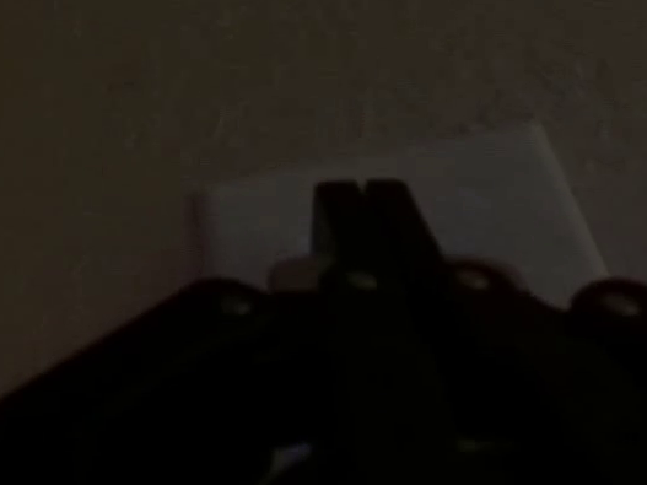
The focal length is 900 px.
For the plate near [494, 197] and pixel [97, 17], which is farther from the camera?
I'd go with pixel [97, 17].
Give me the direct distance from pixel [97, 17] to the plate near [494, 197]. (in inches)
Best guess: 4.5 inches.
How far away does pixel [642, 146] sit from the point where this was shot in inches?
8.0 inches, roughly.
